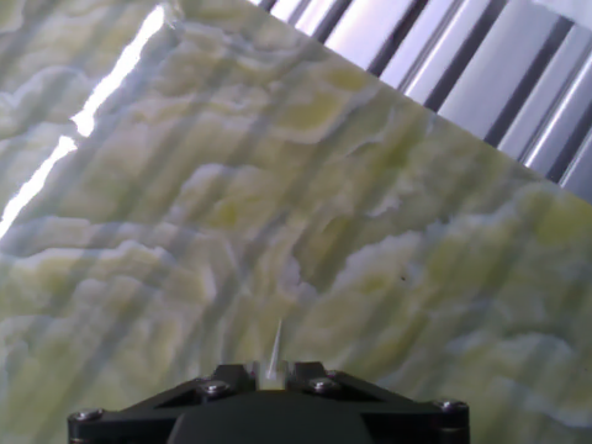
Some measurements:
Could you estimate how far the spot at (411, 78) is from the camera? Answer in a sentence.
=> Seen from the camera, the spot at (411, 78) lies at a depth of 33.6 centimeters.
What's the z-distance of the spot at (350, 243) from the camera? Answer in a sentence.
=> From where the picture was taken, the spot at (350, 243) is about 31.8 centimeters away.
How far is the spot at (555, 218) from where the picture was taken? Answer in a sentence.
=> The range from the camera to the spot at (555, 218) is 31.6 centimeters.
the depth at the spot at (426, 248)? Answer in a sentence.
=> The estimated depth of the spot at (426, 248) from the camera is 31.5 centimeters.
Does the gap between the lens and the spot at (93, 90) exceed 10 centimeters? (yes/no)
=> Yes
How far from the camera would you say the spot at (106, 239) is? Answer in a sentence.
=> The picture puts the spot at (106, 239) at a depth of 32.3 centimeters.
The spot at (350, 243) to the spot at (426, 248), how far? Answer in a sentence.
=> The segment joining the spot at (350, 243) and the spot at (426, 248) has a length of 4.2 centimeters.
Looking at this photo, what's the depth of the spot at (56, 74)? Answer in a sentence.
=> The picture puts the spot at (56, 74) at a depth of 34.3 centimeters.
